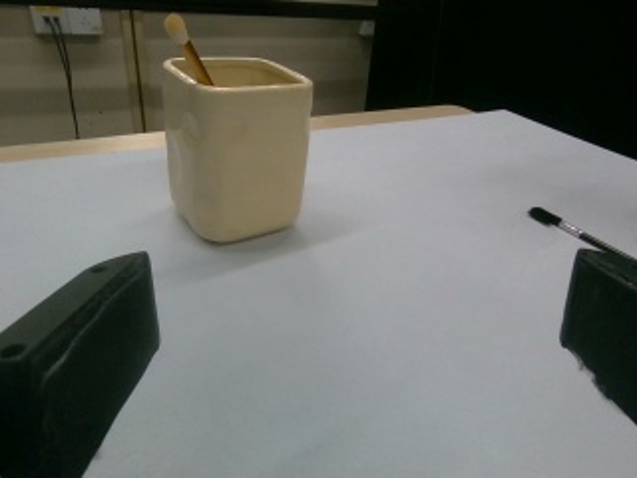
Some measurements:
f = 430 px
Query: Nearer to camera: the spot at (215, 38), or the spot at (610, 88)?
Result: spot at (610, 88)
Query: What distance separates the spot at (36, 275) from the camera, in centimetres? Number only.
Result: 26.1
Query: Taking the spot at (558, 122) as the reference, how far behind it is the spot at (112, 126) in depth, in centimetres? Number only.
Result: 21.9
